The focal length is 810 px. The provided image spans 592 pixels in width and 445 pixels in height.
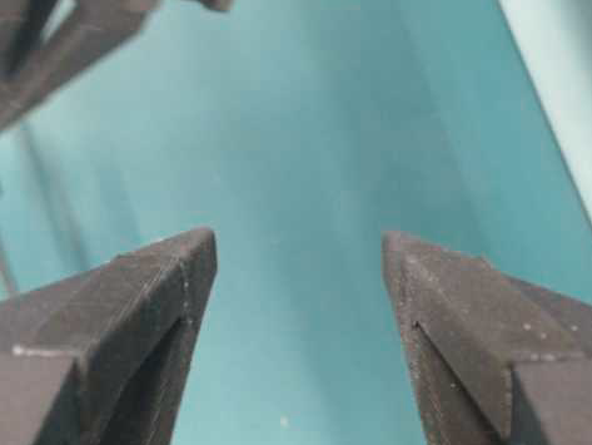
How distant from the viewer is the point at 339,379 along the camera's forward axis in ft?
1.38

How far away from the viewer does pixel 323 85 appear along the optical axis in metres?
0.48

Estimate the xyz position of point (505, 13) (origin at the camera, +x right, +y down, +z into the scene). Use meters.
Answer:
(0.149, -0.149, 0.579)

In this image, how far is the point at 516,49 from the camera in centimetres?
58.6

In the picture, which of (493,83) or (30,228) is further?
(493,83)

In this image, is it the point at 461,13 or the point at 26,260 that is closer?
the point at 26,260

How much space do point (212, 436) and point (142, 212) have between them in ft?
0.36

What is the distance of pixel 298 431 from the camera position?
398mm

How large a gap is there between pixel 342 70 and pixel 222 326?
0.18 m

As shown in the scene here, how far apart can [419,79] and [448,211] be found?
0.293ft

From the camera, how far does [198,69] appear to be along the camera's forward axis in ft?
1.44

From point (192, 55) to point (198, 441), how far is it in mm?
202

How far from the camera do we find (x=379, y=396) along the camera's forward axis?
1.408 feet

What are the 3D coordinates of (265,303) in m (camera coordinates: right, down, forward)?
(-0.015, 0.041, 0.413)

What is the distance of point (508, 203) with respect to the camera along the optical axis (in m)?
0.53

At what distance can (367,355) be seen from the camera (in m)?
0.43

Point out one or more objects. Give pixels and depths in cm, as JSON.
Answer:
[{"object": "paler strip", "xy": [568, 82], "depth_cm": 55.7}]

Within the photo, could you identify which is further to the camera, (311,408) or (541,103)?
(541,103)
